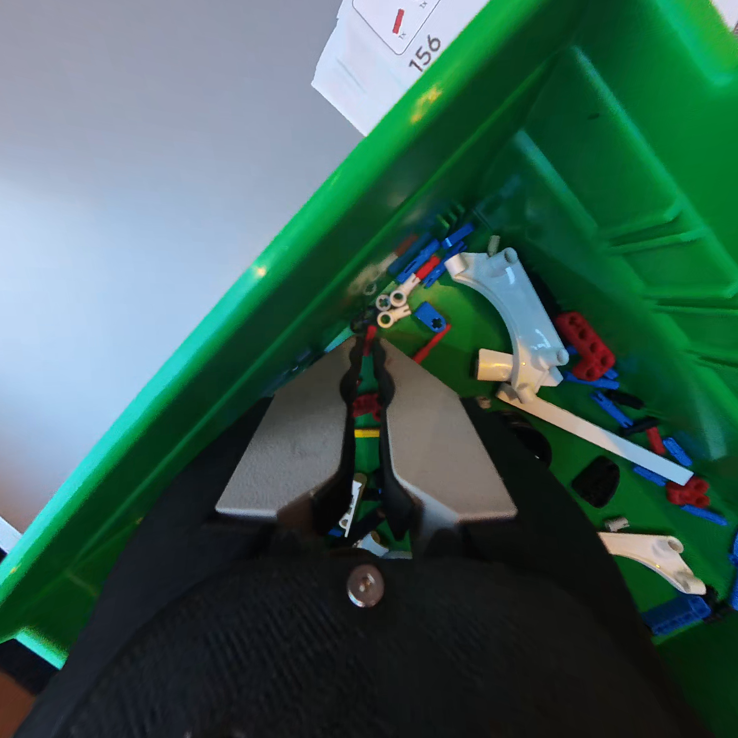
The estimated depth of pixel (195, 248) from the camera is 15 centimetres.
From the lens, pixel (727, 733) is about 15 centimetres away.
The distance separating pixel (727, 733) and pixel (230, 485) is roughly 26 centimetres.
Of pixel (240, 117) and pixel (516, 447), the camera is closer to pixel (516, 447).
The camera sees pixel (230, 485) at a depth of 7 centimetres.
Relative to pixel (313, 367), pixel (117, 152) is further back by 4 centimetres.
